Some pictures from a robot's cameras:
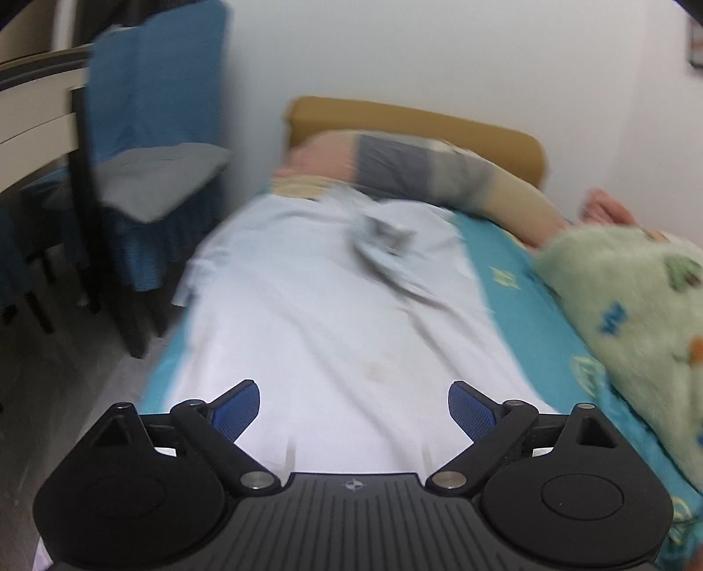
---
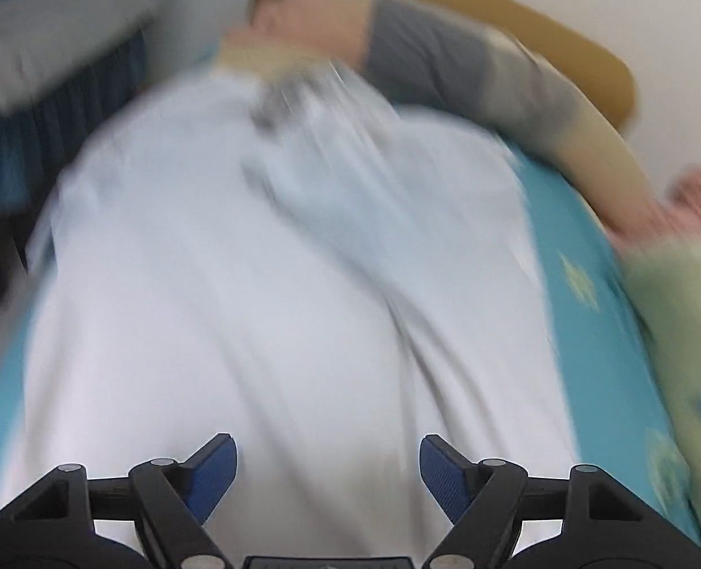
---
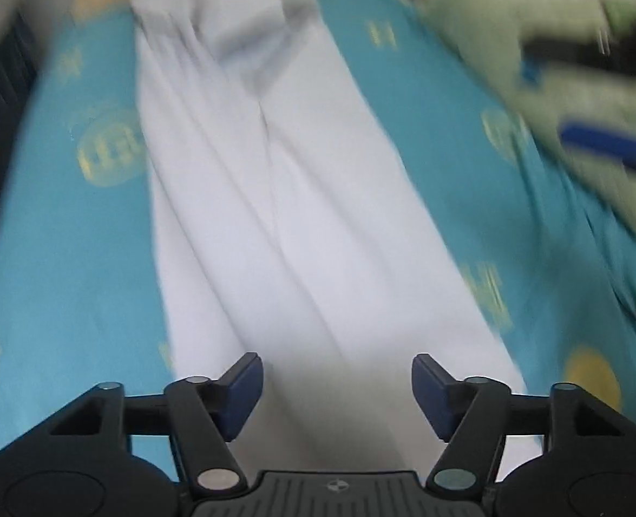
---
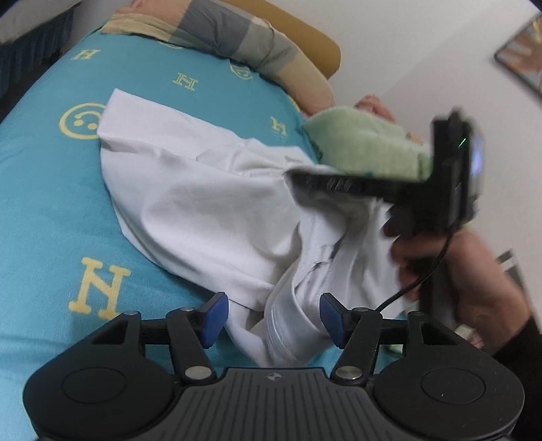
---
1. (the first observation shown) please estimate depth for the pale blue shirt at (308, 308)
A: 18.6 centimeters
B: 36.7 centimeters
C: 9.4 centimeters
B
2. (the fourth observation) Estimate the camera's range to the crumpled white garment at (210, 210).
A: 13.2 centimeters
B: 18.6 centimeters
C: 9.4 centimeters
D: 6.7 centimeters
B
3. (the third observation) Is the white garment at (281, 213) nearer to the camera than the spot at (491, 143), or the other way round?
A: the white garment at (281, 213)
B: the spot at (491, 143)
A
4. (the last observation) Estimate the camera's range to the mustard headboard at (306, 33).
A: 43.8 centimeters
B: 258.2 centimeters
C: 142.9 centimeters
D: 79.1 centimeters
D
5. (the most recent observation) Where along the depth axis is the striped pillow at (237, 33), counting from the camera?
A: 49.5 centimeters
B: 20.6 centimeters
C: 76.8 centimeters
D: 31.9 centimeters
A
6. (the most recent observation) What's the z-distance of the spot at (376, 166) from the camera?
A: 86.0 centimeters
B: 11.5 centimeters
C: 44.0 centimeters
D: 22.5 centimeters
C
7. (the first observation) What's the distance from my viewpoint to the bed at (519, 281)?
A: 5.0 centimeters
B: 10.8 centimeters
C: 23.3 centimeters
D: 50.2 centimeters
D
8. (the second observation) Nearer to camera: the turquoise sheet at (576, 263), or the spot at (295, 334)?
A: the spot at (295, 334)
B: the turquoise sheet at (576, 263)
A
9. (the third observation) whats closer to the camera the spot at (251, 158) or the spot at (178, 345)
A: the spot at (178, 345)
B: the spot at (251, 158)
A
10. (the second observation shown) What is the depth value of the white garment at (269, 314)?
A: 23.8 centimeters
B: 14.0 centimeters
A
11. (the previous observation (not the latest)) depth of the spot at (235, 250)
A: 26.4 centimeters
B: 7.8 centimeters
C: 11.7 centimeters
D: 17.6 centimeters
A
